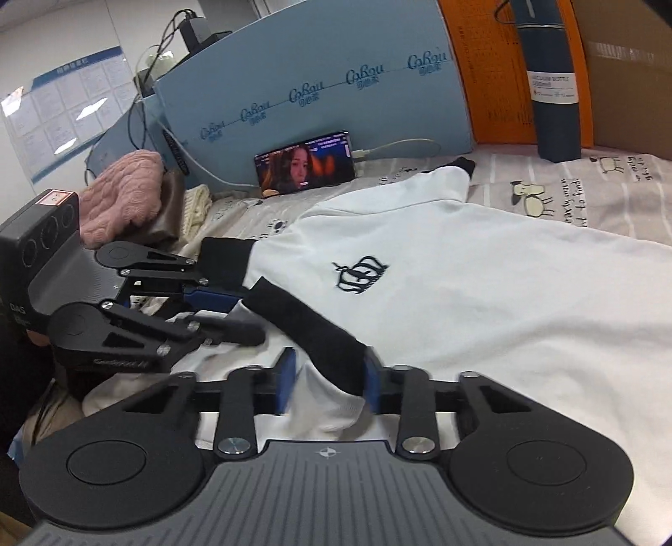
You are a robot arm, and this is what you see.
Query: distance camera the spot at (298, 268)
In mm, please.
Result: 253mm.
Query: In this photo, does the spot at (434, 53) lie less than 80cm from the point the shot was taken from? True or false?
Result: True.
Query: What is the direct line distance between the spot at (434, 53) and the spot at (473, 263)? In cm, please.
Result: 30.3cm.
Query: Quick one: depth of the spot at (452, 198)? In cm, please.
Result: 24.5cm.
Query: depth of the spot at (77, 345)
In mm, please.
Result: 138mm.
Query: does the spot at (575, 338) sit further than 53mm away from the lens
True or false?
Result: True.
